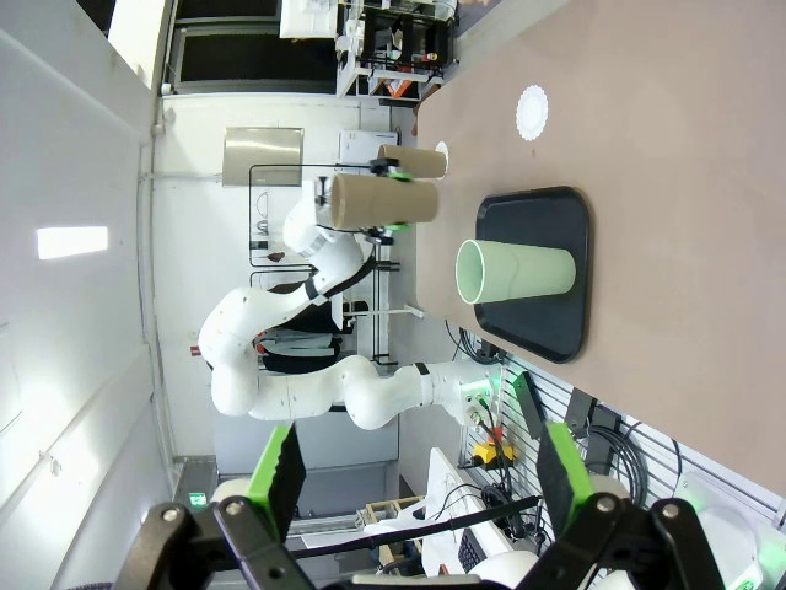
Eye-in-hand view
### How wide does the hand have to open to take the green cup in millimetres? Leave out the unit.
74

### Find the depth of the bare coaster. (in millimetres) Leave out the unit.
668

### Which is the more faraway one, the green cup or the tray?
tray

